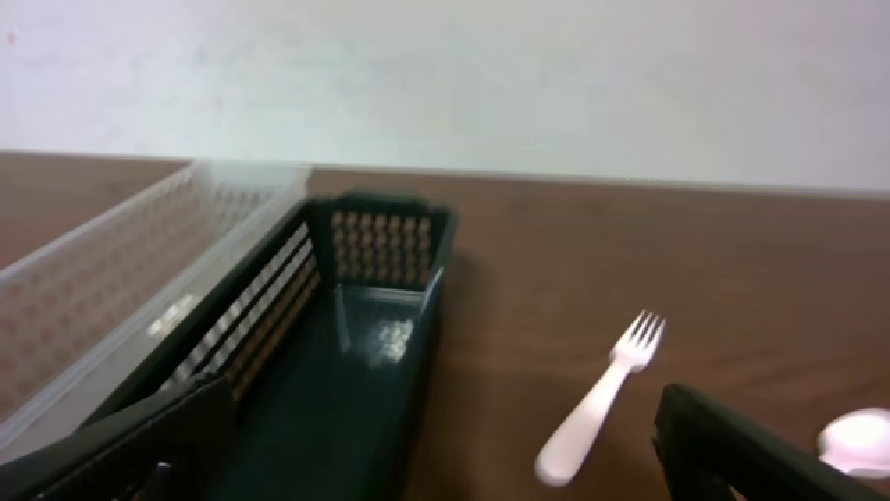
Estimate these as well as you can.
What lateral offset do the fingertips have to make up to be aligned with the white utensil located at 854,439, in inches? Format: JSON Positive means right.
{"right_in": 9.6}

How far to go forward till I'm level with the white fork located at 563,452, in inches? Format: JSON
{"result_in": 4.6}

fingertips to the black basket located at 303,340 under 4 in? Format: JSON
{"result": false}

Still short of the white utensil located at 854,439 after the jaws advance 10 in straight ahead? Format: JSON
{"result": false}

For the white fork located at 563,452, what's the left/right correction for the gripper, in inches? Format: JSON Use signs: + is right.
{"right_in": 2.8}

